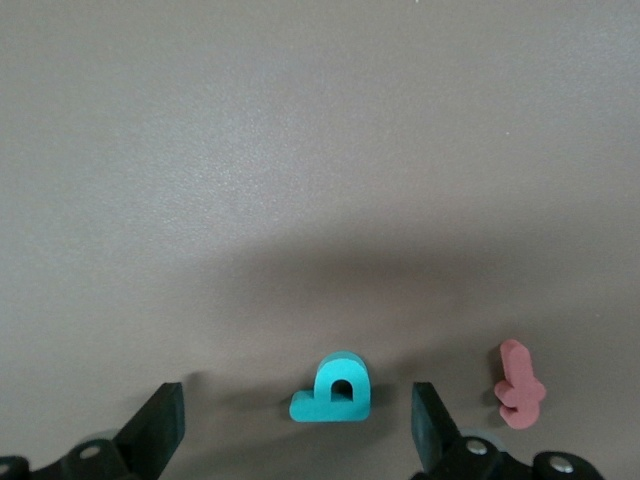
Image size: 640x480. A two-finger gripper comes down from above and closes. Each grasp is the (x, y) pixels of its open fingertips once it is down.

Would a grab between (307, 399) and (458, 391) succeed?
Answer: No

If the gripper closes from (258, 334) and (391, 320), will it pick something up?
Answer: No

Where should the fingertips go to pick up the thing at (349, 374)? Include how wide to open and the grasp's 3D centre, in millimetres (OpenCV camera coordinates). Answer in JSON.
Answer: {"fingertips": [[262, 389], [394, 379]], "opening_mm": 53, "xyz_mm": [2, 57, 156]}

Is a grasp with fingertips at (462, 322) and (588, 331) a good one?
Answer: No

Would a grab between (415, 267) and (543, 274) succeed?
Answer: No

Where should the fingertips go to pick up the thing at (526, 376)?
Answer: [[471, 378], [563, 384]]

